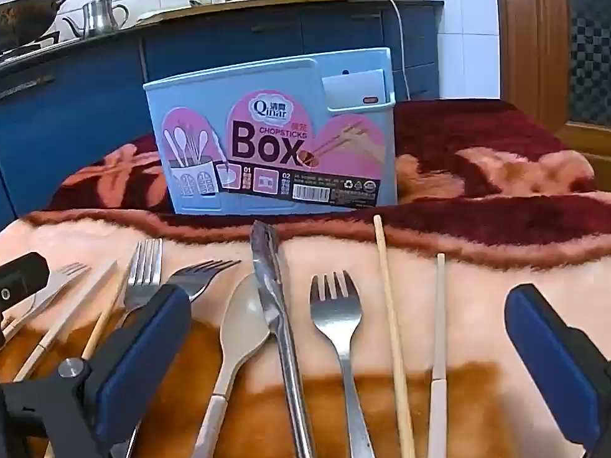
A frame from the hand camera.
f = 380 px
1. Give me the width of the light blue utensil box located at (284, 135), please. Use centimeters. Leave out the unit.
10.9
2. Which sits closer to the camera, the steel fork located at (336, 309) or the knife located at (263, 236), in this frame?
steel fork
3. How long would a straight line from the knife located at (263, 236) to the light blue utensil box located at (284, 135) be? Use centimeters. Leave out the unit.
7.1
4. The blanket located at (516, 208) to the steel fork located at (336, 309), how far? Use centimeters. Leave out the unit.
14.7
